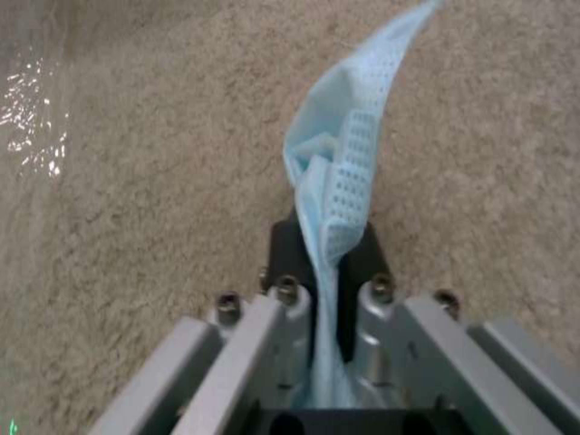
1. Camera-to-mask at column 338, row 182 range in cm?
9.9 cm
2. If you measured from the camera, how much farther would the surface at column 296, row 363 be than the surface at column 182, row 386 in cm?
2.5 cm
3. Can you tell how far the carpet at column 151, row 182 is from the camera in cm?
14.3 cm
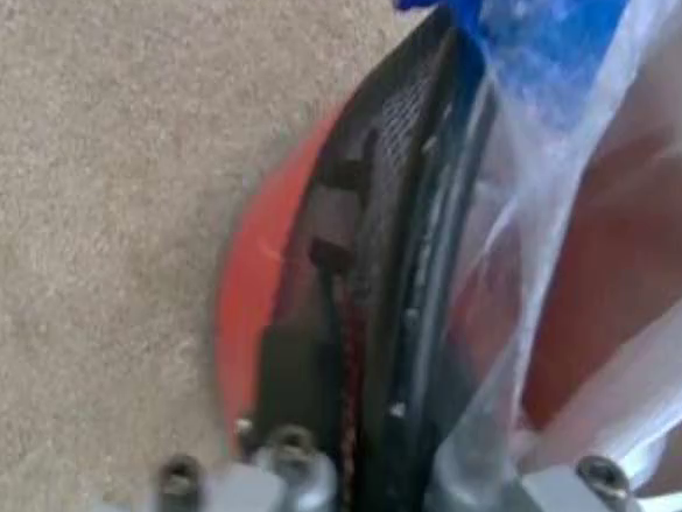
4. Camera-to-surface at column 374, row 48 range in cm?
37.7 cm
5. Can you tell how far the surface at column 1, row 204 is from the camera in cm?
27.7 cm
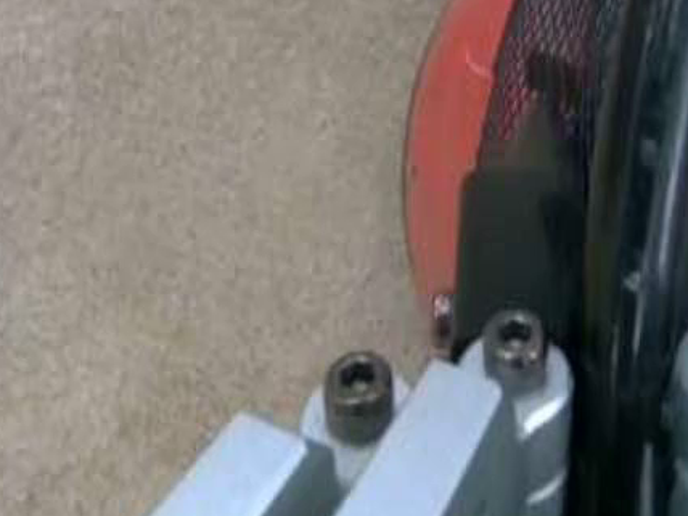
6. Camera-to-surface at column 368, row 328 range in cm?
38.5 cm
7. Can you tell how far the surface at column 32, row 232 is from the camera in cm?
37.9 cm
